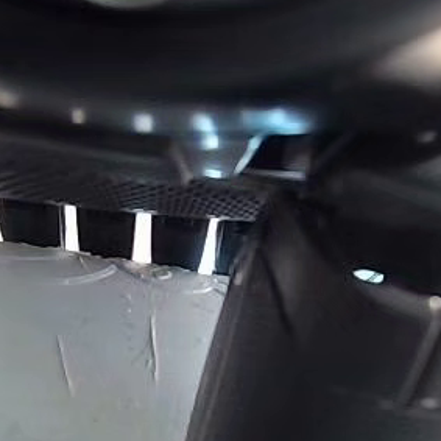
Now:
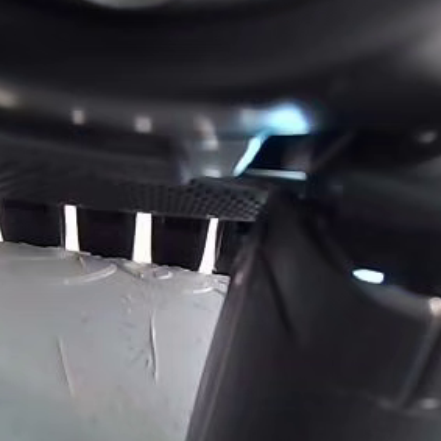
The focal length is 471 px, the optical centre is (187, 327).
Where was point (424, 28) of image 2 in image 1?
on the gripper
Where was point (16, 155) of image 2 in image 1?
on the gripper
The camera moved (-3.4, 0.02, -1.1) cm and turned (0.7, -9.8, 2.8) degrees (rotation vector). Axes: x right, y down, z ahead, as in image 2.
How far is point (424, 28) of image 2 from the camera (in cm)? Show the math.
Match in image 1: it moves with the camera, so can't triangulate
Depth by eye ≈ 4.5 cm
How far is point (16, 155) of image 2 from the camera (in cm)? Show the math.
Match in image 1: it moves with the camera, so can't triangulate
Depth by eye ≈ 6.0 cm
